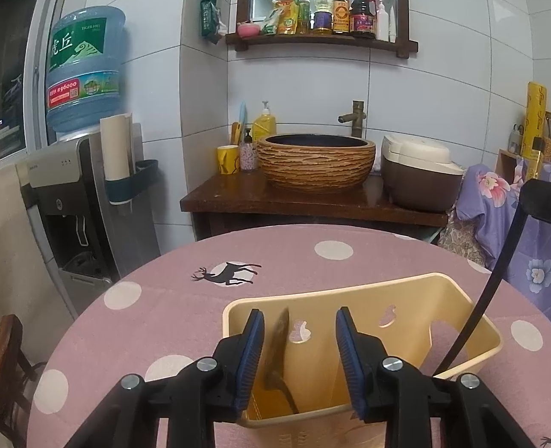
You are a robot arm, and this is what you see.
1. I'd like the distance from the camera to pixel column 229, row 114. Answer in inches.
~42.3 in.
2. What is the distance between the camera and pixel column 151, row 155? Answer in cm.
~78.0 cm.
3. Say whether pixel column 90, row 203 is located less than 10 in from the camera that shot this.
No.
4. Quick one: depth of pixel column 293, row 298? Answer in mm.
~137 mm.
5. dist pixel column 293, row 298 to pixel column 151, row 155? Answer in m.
~0.813 m.
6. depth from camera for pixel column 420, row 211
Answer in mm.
~643 mm.
